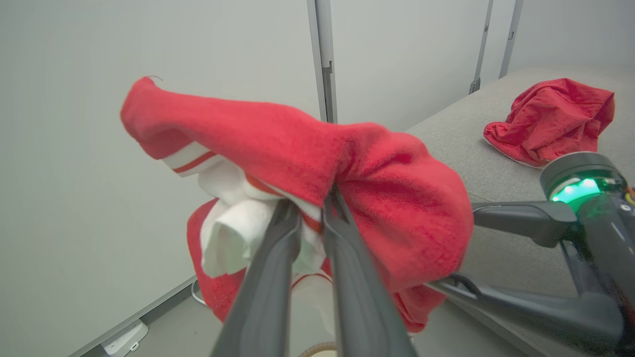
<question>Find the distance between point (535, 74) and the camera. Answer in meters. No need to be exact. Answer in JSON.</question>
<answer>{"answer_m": 0.88}</answer>
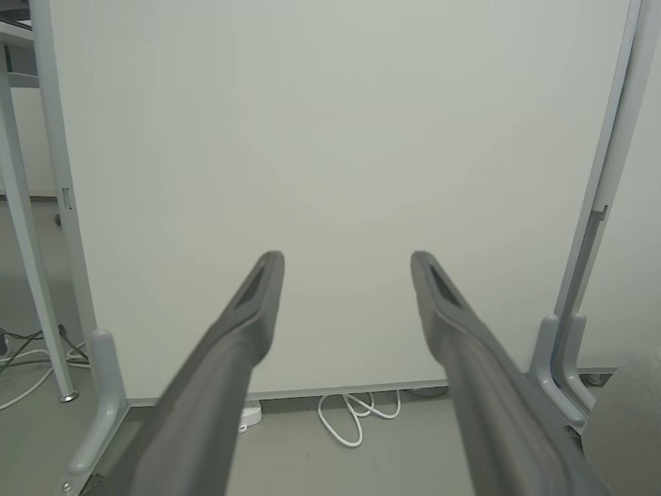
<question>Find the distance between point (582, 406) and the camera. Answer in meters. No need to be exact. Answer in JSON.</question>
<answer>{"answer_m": 0.74}</answer>
